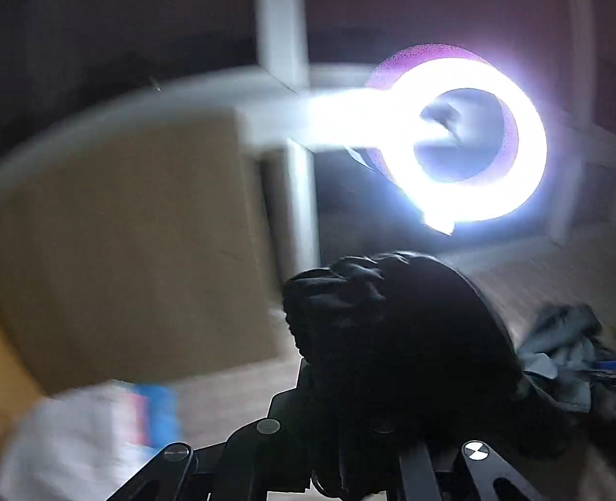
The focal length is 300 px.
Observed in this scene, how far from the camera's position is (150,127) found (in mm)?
353

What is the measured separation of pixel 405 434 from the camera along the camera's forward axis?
0.066 m

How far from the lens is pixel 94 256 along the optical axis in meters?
0.377

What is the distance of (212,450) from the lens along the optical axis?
6.5 cm

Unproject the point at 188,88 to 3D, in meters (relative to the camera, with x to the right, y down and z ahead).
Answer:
(-0.172, -0.236, 0.363)

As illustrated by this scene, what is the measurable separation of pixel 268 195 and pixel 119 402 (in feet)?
1.299

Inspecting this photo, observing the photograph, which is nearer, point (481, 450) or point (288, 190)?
point (481, 450)

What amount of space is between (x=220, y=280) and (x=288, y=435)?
389 millimetres

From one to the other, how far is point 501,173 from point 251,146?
0.402 metres

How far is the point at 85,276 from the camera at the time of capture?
1.248 feet

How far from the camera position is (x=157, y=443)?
262 mm

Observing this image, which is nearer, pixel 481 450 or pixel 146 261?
pixel 481 450

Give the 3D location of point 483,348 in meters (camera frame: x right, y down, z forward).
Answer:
(0.054, 0.029, 0.077)

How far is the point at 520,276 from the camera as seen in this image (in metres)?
0.644

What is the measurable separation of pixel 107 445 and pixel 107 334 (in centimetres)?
24.5

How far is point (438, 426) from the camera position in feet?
0.247

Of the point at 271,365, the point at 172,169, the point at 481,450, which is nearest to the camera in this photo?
the point at 481,450

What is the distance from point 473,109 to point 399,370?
56.8cm

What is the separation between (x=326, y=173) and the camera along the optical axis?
539 millimetres

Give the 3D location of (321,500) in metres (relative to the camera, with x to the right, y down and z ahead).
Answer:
(0.012, 0.307, 0.278)

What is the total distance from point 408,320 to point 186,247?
1.281ft

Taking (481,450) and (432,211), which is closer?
(481,450)

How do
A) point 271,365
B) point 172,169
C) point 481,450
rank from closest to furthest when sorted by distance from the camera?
point 481,450 < point 172,169 < point 271,365
